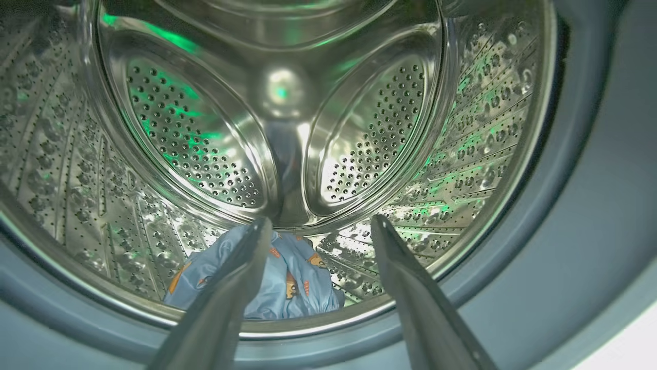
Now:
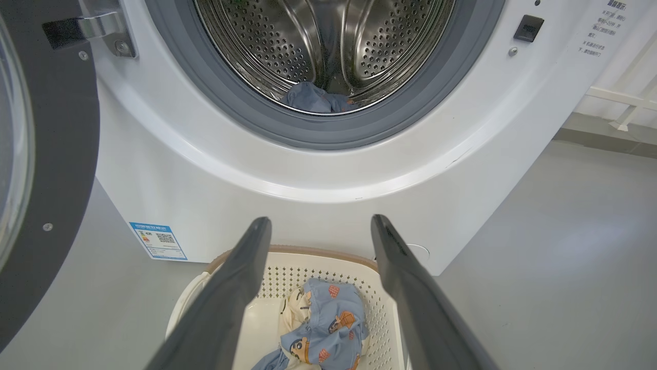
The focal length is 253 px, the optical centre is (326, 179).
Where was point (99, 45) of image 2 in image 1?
out of view
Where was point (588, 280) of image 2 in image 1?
out of view
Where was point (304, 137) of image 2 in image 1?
out of view
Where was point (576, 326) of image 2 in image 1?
out of view
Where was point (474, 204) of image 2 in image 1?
out of view
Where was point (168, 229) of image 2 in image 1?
out of view
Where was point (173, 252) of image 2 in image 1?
out of view
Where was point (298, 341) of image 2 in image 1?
out of view
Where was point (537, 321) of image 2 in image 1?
out of view
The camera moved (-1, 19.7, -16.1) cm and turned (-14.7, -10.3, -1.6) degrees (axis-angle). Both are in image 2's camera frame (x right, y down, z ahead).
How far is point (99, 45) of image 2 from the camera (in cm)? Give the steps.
In image 1: out of view, so can't triangulate
Estimated depth ≈ 23.5 cm
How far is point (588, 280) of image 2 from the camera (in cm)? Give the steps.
In image 1: out of view, so can't triangulate
Estimated depth ≈ 54.7 cm
